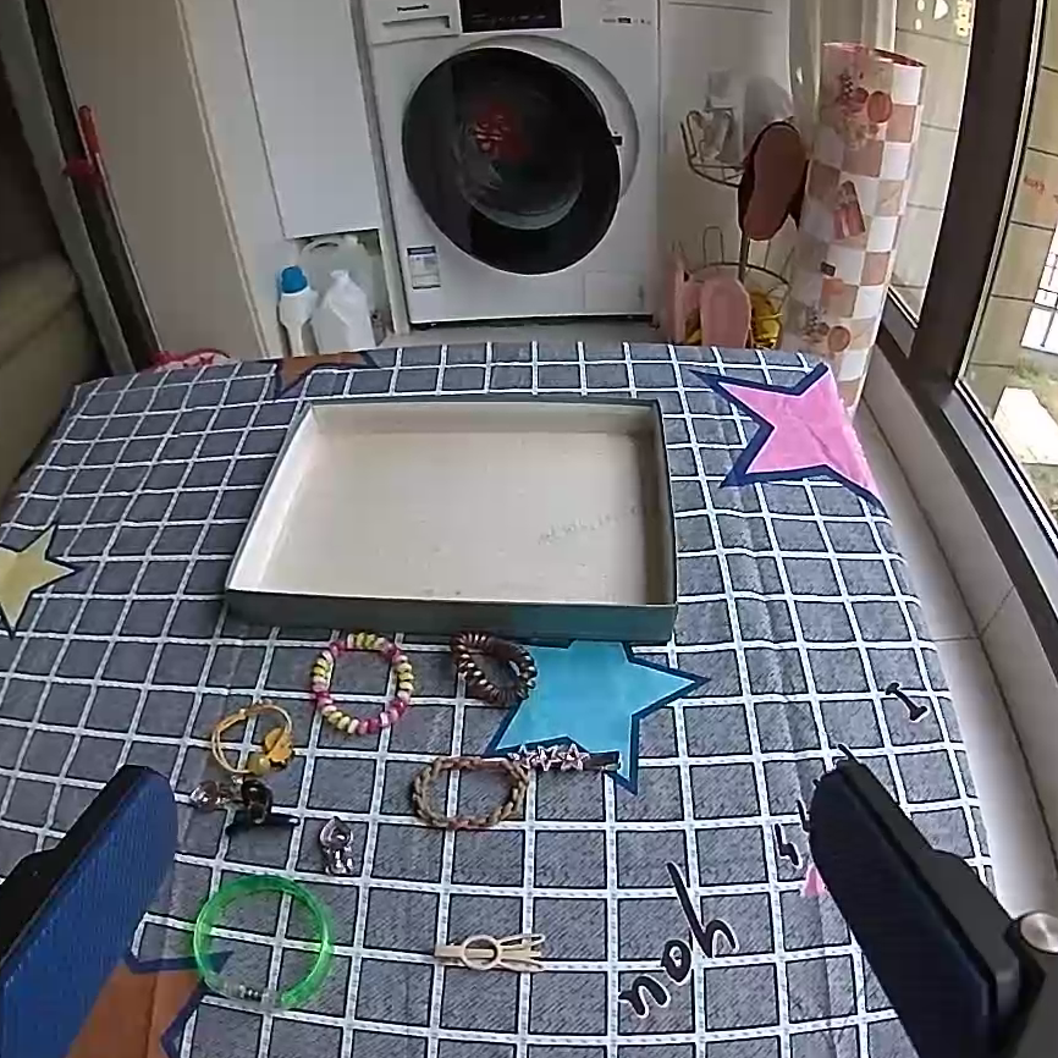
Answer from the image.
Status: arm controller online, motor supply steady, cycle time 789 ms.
### Give your best guess for how wide the empty tray at (638, 622) is. [centimeters] Digits only.
30.3

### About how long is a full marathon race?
A marathon is about 42.2 kilometres long.

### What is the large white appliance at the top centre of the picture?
It is a front-loading washing machine.

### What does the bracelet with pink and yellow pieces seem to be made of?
Small beads

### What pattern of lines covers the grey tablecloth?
It has a grid of white lines forming checks.

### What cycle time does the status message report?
789 ms

